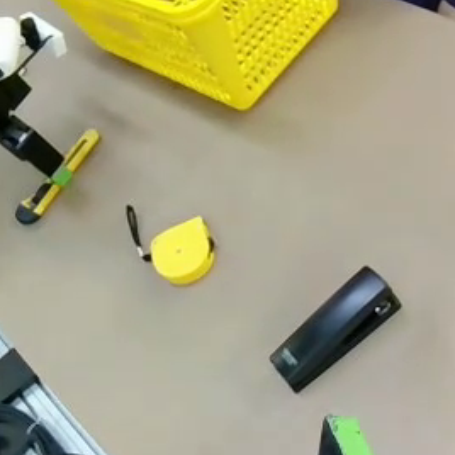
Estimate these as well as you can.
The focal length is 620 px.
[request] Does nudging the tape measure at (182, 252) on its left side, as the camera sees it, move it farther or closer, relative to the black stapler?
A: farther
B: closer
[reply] B
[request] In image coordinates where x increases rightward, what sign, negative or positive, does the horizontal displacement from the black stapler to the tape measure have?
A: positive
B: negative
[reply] B
